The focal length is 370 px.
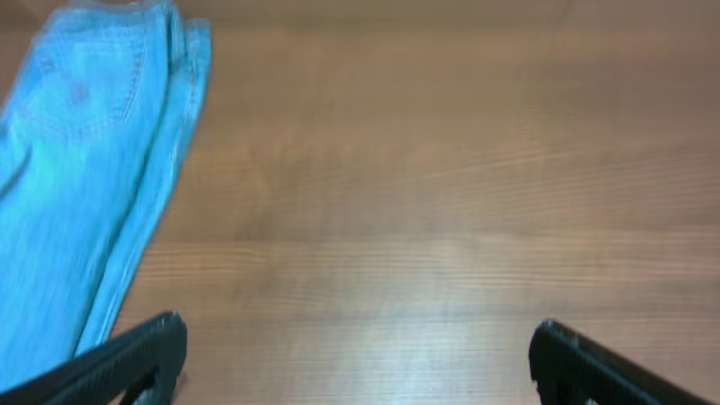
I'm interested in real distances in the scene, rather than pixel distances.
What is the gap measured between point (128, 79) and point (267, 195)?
23.3cm

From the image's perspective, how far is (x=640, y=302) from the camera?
13.05 inches

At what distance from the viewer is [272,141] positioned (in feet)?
1.405

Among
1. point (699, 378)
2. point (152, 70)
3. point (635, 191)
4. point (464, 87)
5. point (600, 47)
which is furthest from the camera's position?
point (600, 47)

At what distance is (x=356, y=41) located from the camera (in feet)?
1.789

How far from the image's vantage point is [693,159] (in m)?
0.433

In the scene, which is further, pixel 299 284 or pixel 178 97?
pixel 178 97

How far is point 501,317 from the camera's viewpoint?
32.0 cm

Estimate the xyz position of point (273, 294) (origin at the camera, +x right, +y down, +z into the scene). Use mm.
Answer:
(-78, 81, 326)

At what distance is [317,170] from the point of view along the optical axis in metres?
0.406

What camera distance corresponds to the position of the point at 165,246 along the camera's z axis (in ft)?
1.144

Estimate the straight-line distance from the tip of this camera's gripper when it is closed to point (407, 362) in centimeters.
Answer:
22.7

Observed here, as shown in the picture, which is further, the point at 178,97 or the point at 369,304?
the point at 178,97

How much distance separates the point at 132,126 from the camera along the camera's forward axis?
1.338 feet

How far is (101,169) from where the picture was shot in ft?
1.258

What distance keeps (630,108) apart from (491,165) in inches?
9.22

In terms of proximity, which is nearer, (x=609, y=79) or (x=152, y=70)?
(x=152, y=70)

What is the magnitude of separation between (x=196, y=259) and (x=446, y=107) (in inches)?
13.46

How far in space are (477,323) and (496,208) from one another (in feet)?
0.415

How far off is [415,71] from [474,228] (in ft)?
0.837

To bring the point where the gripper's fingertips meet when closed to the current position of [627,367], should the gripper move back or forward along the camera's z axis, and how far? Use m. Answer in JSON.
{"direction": "back", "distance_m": 0.028}

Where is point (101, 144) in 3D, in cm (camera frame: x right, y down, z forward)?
(-28.4, -6.5, 39.7)

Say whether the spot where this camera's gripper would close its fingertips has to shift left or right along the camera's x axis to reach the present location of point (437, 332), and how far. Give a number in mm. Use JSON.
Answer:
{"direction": "right", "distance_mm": 66}

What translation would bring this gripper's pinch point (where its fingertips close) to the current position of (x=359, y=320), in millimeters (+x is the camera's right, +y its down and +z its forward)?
(-1, 67, 220)

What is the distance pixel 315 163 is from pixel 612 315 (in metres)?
0.324

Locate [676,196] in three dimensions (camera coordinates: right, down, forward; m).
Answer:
(0.350, -0.008, 0.401)

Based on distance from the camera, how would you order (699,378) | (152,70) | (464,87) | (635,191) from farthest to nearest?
(464,87)
(152,70)
(635,191)
(699,378)
